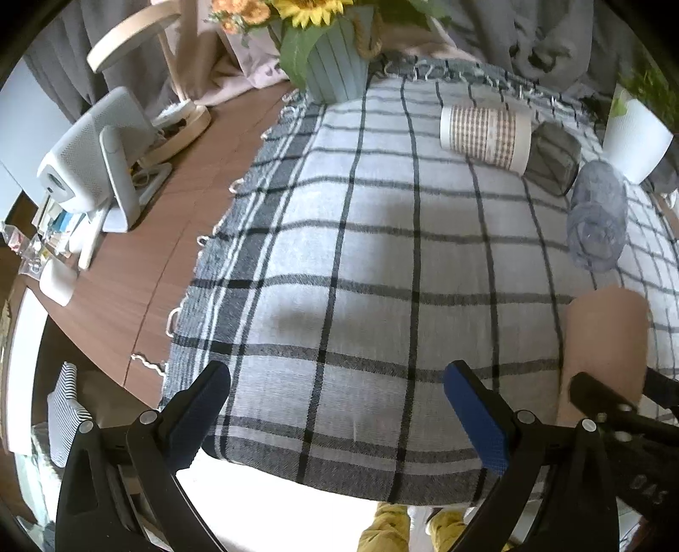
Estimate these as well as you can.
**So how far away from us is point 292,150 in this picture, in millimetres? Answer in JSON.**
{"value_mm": 275}

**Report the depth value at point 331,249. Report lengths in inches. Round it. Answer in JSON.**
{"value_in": 8}

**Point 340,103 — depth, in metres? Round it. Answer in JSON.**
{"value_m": 0.32}

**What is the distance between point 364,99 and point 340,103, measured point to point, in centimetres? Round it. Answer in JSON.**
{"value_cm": 4}

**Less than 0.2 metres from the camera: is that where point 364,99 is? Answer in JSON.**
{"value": false}

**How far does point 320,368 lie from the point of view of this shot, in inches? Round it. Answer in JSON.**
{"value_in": 6}

